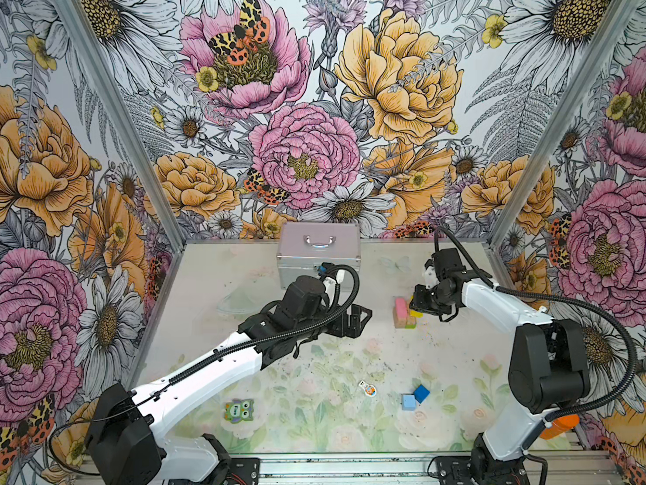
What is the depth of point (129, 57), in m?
0.812
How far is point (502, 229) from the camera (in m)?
1.215
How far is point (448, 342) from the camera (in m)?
0.977
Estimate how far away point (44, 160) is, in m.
0.667
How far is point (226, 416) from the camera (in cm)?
83.0
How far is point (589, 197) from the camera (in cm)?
84.3
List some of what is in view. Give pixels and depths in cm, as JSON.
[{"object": "dark blue wood cube", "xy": [421, 393], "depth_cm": 86.1}, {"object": "small orange white toy", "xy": [370, 390], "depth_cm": 86.9}]
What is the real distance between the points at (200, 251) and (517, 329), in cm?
106.3
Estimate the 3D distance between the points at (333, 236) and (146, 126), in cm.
61.7
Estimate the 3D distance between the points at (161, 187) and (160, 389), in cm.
83.9
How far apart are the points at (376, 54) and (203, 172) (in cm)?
60.7
